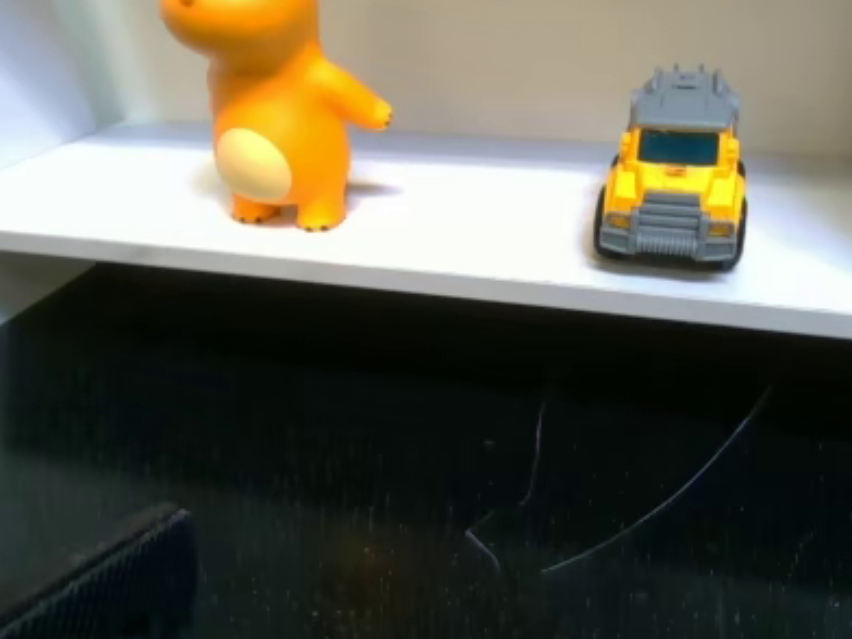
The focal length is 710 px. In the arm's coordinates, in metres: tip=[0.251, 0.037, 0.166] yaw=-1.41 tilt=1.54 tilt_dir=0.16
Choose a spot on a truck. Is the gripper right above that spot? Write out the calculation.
Truck: pixel (681, 168)
Where the gripper would land: below the image
Error right in the image ≈ 0.061 m
Error up in the image ≈ 0.221 m
Image right, in the arm's axes = (cos(yaw), sin(yaw)) = (cos(-1.41), sin(-1.41)) = (0.160, -0.987)
Image up, in the arm's axes = (-sin(yaw), cos(yaw)) = (0.987, 0.160)
Move = error right · image right + error up · image up = 0.061 · (0.160, -0.987) + 0.221 · (0.987, 0.160) = (0.228, -0.025) m
Goal = tip + move = (0.251, 0.037) + (0.228, -0.025) = (0.479, 0.012) m
Distance to move = √(0.228² + (-0.025)²) = 0.229 m
Lined up (within 0.02 m)? 0.229 ≥ 0.02, so no
